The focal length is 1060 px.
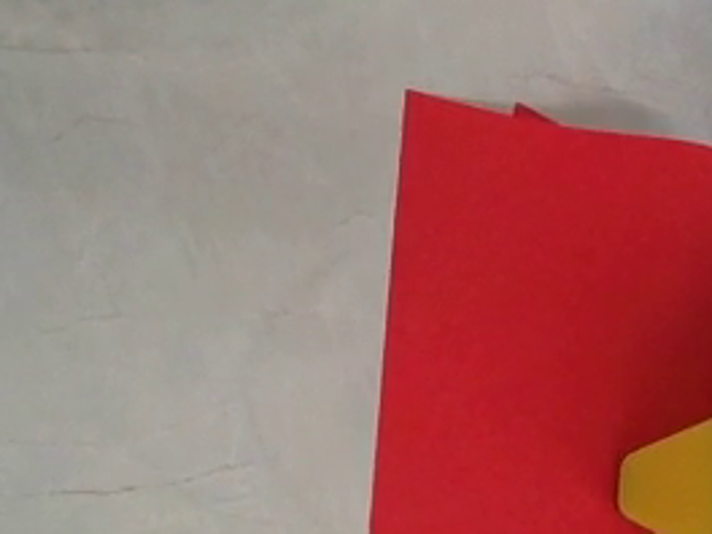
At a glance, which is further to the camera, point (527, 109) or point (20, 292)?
point (527, 109)

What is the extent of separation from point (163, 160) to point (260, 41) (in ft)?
0.132

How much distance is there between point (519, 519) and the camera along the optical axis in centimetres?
25.8

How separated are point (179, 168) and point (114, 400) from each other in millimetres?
52

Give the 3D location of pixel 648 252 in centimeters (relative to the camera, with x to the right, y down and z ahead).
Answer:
(8.0, -0.4, 28.6)

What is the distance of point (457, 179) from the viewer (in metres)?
0.274

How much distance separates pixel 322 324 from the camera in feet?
0.811

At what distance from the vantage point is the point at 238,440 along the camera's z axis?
231mm

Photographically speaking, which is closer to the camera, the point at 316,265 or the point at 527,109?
the point at 316,265

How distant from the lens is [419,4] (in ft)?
0.917

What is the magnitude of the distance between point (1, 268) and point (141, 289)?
0.095 feet

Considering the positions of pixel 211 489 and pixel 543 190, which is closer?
pixel 211 489

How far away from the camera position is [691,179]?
0.962 feet

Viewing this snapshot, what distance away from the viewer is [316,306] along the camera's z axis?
9.74 inches

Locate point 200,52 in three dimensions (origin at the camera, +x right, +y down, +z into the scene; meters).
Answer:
(-0.035, -0.048, 0.239)

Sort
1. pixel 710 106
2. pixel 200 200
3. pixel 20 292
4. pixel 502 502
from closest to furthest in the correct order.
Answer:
1. pixel 20 292
2. pixel 200 200
3. pixel 502 502
4. pixel 710 106

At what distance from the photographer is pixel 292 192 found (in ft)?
0.813

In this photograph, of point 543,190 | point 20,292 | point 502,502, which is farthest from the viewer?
point 543,190

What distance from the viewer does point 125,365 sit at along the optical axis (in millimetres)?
219

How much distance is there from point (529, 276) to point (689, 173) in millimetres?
59

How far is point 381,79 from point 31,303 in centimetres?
10.6

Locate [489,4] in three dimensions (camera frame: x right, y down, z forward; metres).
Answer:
(0.038, -0.074, 0.295)

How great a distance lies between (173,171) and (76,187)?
0.073ft
